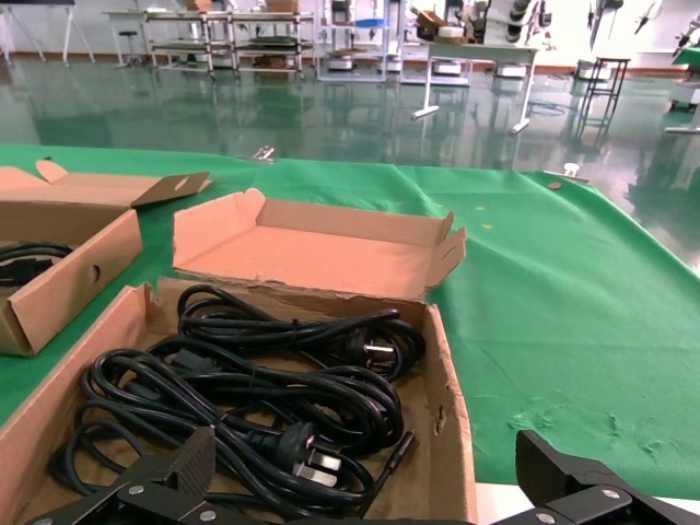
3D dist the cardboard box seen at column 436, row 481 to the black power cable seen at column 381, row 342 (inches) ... 4.1
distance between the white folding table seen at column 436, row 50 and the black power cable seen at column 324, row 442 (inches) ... 121.3
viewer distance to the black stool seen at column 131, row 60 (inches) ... 192.9
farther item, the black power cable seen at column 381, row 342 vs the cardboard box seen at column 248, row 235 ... cardboard box
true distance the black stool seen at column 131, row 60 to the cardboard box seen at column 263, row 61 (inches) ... 63.6
